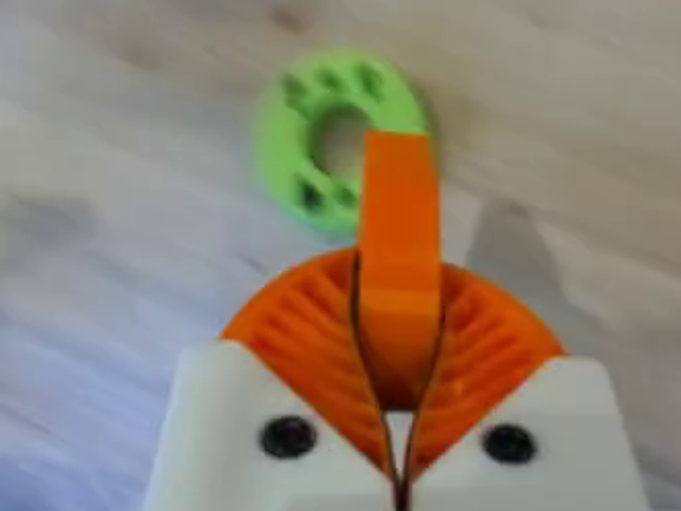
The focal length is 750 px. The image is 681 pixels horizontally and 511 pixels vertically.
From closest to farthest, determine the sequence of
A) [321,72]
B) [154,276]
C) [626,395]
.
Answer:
1. [626,395]
2. [321,72]
3. [154,276]

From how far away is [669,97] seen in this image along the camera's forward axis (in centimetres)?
35.1

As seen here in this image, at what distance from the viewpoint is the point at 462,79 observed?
14.90 inches

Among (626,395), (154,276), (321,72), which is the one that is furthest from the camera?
(154,276)

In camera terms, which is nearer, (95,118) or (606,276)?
(606,276)

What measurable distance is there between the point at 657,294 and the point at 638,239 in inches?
1.08

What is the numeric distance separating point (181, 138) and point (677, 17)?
0.264 meters

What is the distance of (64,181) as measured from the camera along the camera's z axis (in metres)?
0.435

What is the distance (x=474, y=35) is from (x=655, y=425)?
8.26 inches

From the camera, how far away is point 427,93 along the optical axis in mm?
383

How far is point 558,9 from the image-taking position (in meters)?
0.368

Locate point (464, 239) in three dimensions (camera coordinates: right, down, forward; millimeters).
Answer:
(62, -8, 373)

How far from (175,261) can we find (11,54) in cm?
16.2

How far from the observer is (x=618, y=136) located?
357mm

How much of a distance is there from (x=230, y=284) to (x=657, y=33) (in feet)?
0.823

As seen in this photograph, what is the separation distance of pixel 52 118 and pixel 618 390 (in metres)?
0.341

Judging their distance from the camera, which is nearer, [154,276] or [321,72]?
[321,72]

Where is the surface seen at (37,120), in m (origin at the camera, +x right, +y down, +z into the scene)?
(-0.173, -0.078, 0.441)

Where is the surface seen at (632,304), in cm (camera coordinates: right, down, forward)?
(13.9, 2.3, 34.9)

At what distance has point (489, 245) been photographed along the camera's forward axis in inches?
14.54

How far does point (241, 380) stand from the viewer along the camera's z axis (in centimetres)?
15.2

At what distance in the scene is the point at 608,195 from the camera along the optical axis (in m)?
0.356
